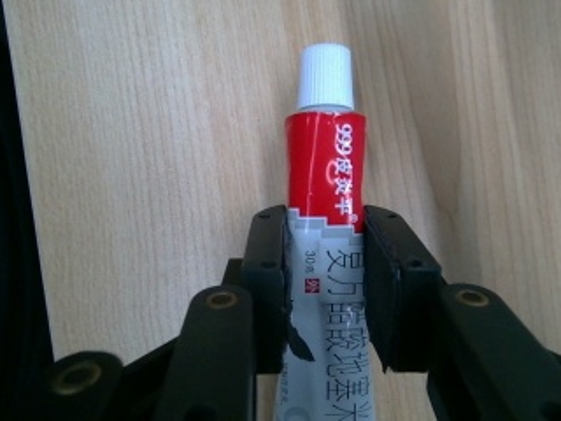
Q1. What margin of depth does the spot at (x=118, y=72) have over the white cap at (x=326, y=78)?
A1. 32 millimeters

Q2. Estimate how far from the lens the spot at (x=251, y=27) is.
A2. 113 millimeters

Q3. If I'm looking through this camera, how far away is the spot at (x=4, y=176)?
A3. 128 millimeters

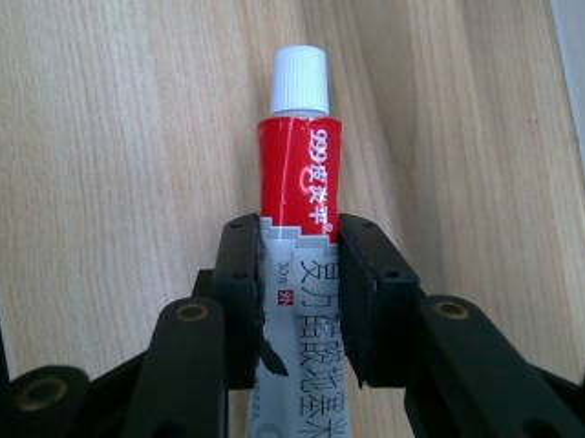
Q4. Estimate how far from the lens the spot at (x=317, y=280) is.
A4. 84 millimeters

Q5. If I'm looking through this camera, how far away is the white screw cap at (x=300, y=81)?
A5. 84 millimeters

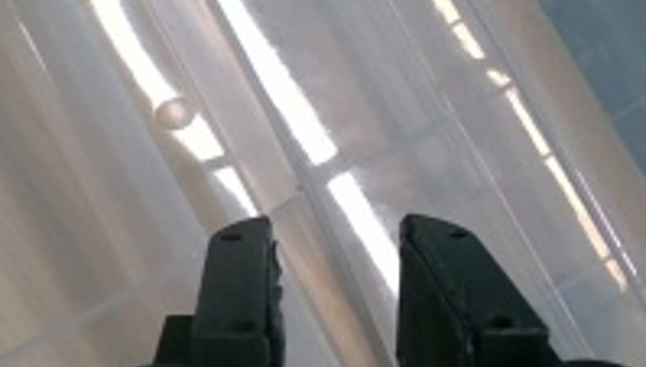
Q6. Estimate how far from the lens the lid at (x=306, y=141) is.
A6. 307 millimeters

Q7. If I'm looking through this camera, how far away is the spot at (x=342, y=228)?
A7. 303 millimeters

